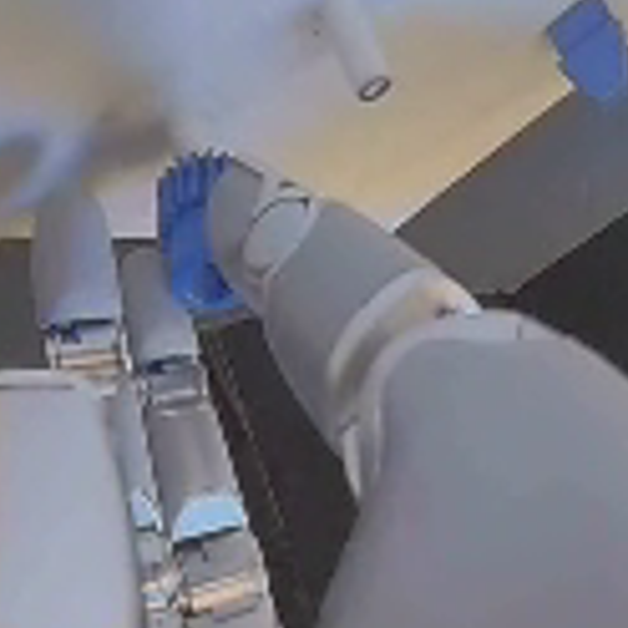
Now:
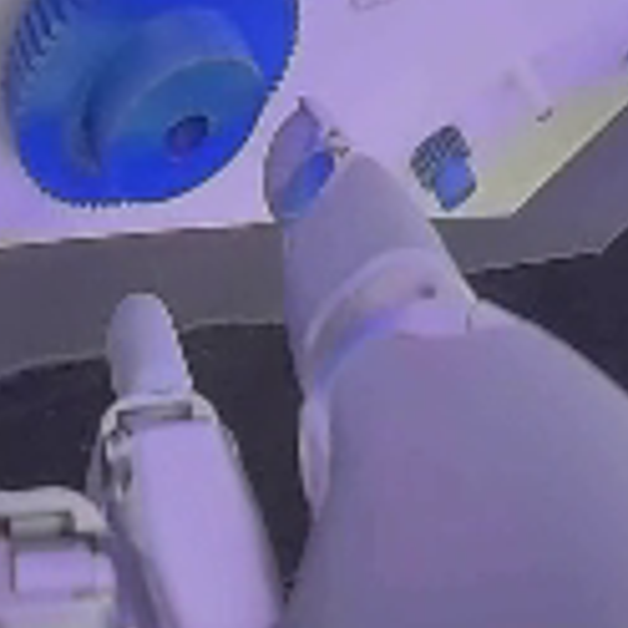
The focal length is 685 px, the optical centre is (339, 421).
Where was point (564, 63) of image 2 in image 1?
[434, 9]
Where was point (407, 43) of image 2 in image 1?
out of view
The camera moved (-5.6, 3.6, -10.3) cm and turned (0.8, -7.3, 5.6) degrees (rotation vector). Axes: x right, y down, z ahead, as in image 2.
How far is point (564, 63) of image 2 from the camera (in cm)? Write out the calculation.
Same point in image 1: (434, 9)
Lens distortion: too large to triangulate
Depth ~ 25.2 cm
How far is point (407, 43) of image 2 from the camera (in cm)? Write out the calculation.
Same point in image 1: out of view, so can't triangulate
Depth ~ 18.2 cm
